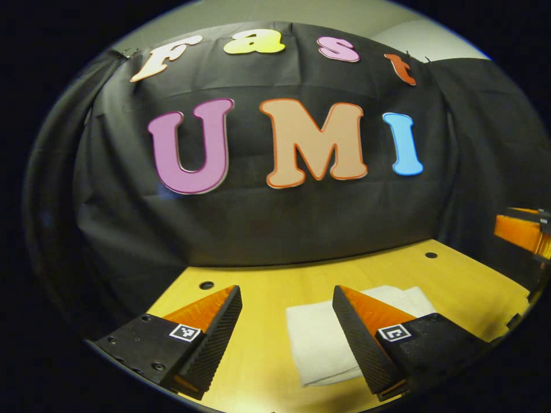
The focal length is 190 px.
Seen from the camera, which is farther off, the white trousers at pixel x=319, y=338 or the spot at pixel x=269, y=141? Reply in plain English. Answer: That would be the spot at pixel x=269, y=141.
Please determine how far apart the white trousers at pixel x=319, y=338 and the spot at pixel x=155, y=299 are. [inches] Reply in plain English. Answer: Straight line: 28.5 in.
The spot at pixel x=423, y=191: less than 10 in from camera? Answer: no
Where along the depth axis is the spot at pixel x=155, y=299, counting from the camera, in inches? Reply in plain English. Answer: About 23.2 in.
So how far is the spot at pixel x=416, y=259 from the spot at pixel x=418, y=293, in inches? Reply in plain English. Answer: Around 8.5 in.
